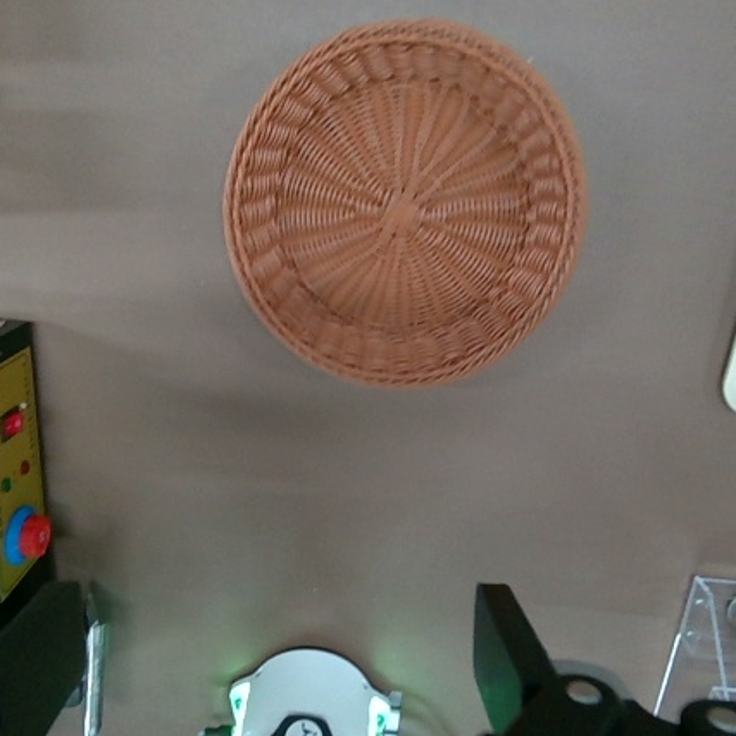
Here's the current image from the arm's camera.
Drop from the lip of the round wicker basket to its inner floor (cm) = 5
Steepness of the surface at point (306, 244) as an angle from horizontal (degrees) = 4
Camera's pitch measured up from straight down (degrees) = 19
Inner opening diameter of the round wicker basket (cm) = 28
